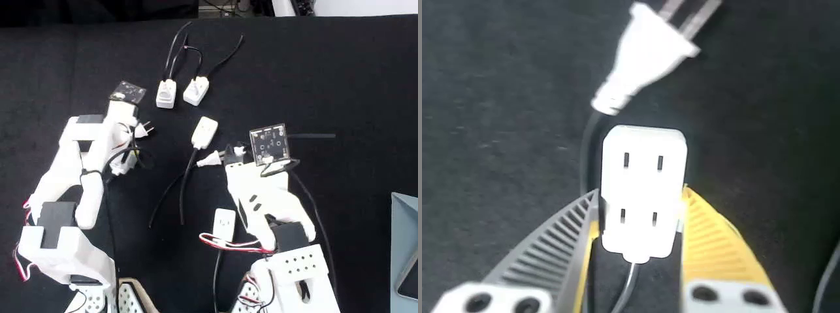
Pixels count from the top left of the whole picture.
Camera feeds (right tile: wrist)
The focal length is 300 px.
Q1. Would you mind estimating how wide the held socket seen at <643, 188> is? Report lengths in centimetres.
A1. Approximately 3.0 centimetres.

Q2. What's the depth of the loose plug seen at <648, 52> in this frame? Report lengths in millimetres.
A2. Estimated at 100 millimetres.

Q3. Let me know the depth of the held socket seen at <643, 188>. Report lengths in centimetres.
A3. It's 11.1 centimetres away.

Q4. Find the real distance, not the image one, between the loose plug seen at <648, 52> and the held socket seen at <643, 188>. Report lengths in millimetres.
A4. 48 millimetres

